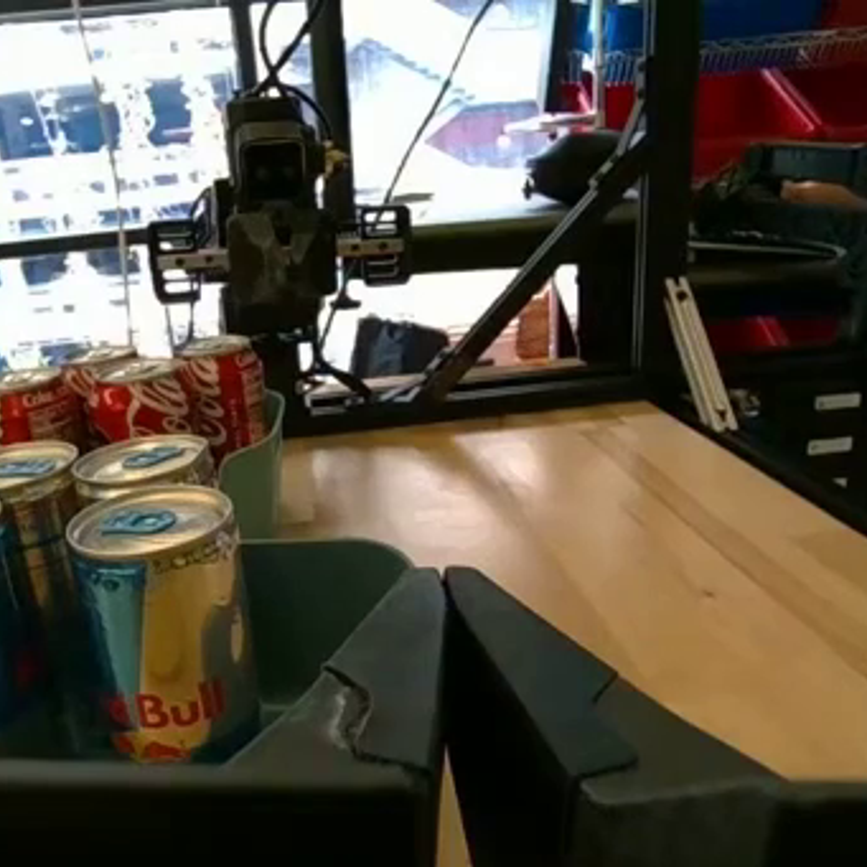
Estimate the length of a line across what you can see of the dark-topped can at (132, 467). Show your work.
True size ≈ 5.0 cm
Edges: (77, 477), (210, 455)
Apparent size = √((210 - 77)² + (477 - 455)²) = 135 px
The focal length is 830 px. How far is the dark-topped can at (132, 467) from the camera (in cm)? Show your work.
Depth = focal length · true size / apparent size = 830 · 5.0 / 135 = 30.7 cm
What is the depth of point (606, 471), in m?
0.647
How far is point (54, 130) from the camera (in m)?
3.335
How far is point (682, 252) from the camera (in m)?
0.773
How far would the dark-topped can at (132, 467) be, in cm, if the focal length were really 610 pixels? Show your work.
Depth = focal length · true size / apparent size = 610 · 5.0 / 135 = 22.6 cm
